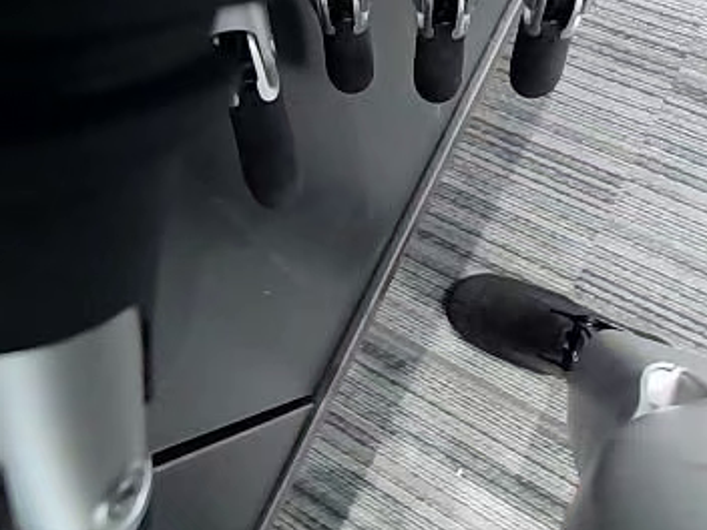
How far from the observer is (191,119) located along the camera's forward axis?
2.59 inches

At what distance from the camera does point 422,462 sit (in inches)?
21.86

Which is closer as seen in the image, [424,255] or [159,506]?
[159,506]

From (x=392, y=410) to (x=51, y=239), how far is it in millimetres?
526

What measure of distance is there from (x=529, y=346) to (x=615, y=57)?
27.2 centimetres

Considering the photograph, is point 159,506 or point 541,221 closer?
point 159,506

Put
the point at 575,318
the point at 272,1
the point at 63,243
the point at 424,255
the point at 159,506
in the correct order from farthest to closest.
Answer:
the point at 424,255, the point at 575,318, the point at 159,506, the point at 272,1, the point at 63,243

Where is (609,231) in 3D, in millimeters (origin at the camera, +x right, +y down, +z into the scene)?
(220, -29, 533)

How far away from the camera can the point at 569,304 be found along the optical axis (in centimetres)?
52.4

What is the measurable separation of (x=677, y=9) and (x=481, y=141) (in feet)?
0.68

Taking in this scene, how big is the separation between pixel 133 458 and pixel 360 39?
11.6cm

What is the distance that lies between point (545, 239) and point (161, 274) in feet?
1.42

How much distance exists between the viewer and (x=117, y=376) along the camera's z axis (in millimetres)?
80

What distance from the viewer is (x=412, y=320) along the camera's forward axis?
0.57 meters

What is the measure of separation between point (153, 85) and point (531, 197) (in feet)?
1.73

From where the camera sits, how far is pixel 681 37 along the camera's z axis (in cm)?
53.7

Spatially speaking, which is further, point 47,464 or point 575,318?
point 575,318

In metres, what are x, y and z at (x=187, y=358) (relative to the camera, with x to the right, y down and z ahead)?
(-0.051, 0.029, 0.202)

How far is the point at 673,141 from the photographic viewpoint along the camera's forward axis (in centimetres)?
52.9

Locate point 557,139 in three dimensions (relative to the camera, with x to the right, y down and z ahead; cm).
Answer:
(18.3, -11.3, 55.7)

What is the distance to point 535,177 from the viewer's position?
0.56 metres

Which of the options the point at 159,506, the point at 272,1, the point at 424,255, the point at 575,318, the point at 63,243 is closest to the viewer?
the point at 63,243

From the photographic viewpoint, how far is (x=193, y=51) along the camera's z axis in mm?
63
